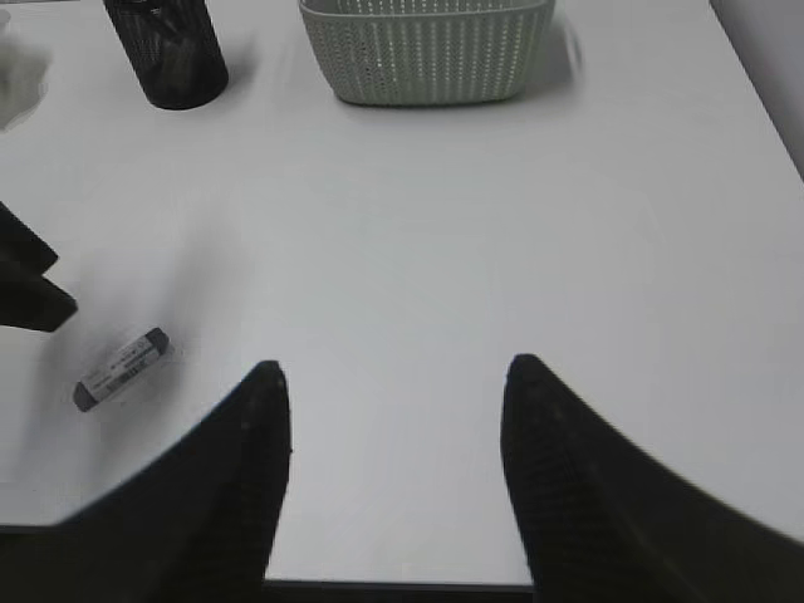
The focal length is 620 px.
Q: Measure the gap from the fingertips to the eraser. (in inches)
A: 12.1 inches
